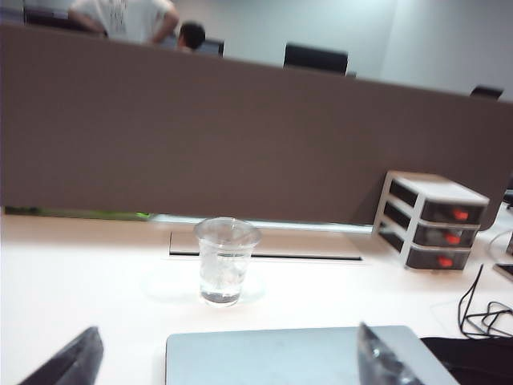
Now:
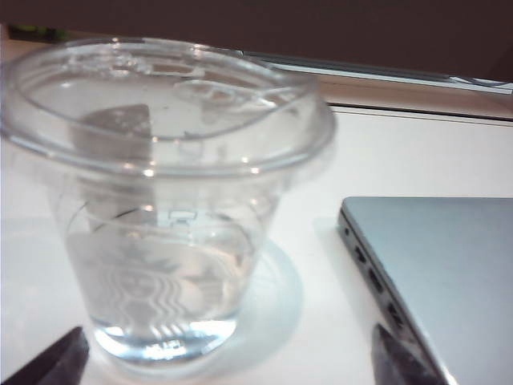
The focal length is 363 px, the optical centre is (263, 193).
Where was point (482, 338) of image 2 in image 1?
out of view
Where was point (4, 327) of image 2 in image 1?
out of view
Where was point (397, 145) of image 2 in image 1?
[249, 288]
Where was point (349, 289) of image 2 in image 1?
out of view
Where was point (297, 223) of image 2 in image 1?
[146, 351]
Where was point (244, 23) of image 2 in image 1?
[169, 199]
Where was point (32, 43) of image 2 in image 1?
[23, 218]
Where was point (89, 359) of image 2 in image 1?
on the gripper
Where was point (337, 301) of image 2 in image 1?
out of view
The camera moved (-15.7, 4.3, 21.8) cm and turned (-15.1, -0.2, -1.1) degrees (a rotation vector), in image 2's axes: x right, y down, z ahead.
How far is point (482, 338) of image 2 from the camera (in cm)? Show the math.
In image 1: out of view, so can't triangulate
Estimated depth ≈ 15.5 cm
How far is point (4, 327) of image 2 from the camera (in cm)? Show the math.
In image 1: out of view, so can't triangulate
Estimated depth ≈ 14.6 cm
